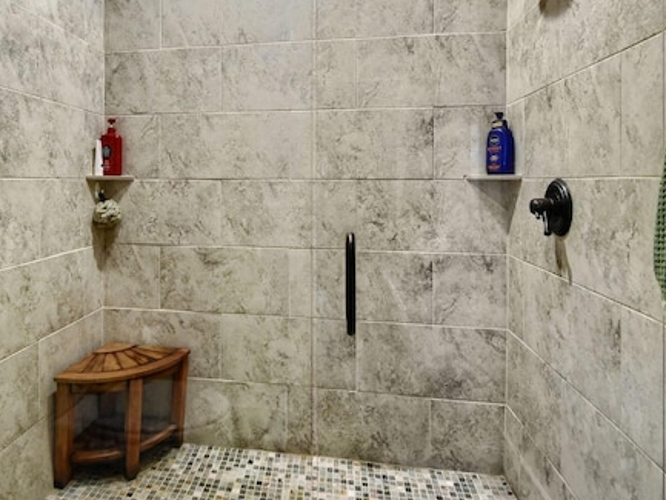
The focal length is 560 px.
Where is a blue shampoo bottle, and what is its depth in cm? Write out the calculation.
Pixel: (500, 148)
Edges: (499, 111), (500, 174)
Apparent span = √((500 - 499)² + (174 - 111)²) = 63 px
Physical span ≈ 21.4 cm
Distance = focal length × physical span / apparent span = 560 × 21.4 / 63 = 190.2 cm
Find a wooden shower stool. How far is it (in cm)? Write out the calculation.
Pixel: (108, 425)
Edges: (54, 465), (185, 348)
Apparent span = √((185 - 54)² + (465 - 348)²) = 176 px
Physical span ≈ 60.4 cm
Distance = focal length × physical span / apparent span = 560 × 60.4 / 176 = 192.2 cm
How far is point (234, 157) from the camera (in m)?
2.12
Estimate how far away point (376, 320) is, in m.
2.02
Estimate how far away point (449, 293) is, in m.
1.99
